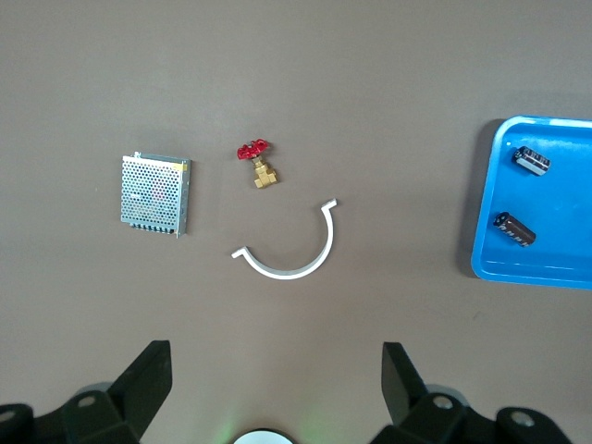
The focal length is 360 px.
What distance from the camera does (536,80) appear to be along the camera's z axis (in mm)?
550

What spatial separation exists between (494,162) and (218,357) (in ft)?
1.93

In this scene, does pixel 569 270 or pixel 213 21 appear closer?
pixel 213 21

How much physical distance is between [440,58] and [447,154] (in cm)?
14.7

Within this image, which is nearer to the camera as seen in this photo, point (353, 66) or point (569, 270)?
point (353, 66)

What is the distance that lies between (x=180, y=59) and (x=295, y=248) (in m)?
0.36

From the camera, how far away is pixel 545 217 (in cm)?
59.1

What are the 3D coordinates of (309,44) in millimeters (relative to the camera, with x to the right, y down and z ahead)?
(16, -283, 557)

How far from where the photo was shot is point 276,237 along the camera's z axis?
62.6 cm

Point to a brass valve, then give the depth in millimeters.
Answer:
[262,170], 576 millimeters

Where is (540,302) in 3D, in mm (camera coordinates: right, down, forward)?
(426, 134, 626)

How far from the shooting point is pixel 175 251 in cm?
64.2

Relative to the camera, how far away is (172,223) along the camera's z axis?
1.961 feet

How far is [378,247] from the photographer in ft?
2.03

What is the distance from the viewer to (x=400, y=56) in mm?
553

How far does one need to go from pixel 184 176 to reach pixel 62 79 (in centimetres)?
26.0

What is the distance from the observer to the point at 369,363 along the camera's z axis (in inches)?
26.26

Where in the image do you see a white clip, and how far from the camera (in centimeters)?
(297, 274), 61.8 centimeters

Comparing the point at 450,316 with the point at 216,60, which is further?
the point at 450,316

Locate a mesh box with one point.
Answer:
(155, 193)
